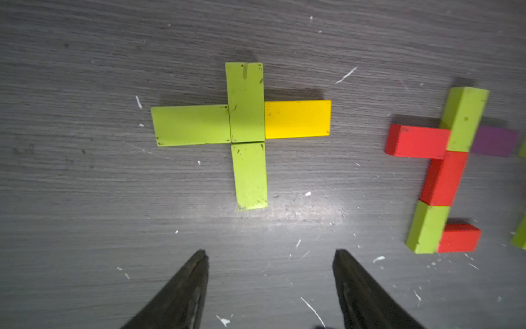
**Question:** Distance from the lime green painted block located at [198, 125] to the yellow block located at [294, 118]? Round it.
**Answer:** Approximately 8 cm.

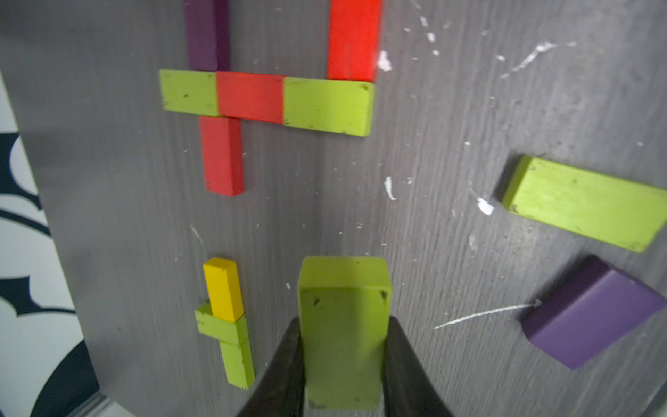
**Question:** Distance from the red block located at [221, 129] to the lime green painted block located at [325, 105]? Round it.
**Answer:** Approximately 9 cm.

